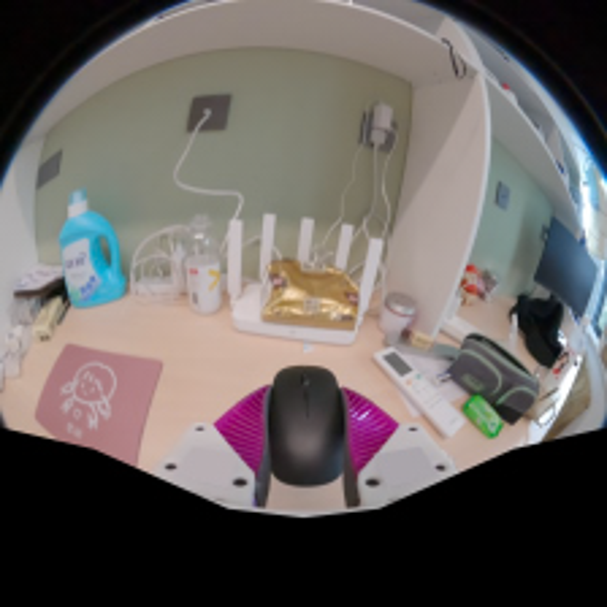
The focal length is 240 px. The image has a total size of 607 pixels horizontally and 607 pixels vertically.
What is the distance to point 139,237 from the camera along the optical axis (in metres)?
0.451

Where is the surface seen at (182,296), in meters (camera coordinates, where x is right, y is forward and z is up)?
(-0.268, 0.479, 0.013)

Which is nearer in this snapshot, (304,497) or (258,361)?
(304,497)

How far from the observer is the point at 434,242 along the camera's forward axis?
0.404m

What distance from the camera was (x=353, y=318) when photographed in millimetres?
381

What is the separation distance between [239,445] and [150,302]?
0.478 m

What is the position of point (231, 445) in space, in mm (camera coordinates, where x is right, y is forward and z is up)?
(-31, 85, -62)

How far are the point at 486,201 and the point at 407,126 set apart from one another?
0.399m

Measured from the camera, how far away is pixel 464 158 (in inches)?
11.16

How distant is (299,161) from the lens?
1.446 feet

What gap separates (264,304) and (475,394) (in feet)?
1.311

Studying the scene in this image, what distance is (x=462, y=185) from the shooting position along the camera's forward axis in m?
0.310

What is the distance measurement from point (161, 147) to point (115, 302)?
36.6 cm

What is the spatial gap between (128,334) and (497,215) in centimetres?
111.3

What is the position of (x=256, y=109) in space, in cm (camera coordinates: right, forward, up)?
(-9.9, 36.0, 40.1)

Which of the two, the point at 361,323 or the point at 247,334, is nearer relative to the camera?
the point at 247,334

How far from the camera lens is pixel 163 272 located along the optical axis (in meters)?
0.499

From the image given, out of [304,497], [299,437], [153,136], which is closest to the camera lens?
[299,437]

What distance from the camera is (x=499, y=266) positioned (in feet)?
2.312

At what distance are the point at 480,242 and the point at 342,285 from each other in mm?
636

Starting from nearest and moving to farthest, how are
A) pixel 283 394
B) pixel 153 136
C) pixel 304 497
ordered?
pixel 283 394, pixel 304 497, pixel 153 136

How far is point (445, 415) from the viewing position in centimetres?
27.2

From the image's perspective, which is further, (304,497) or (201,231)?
(201,231)
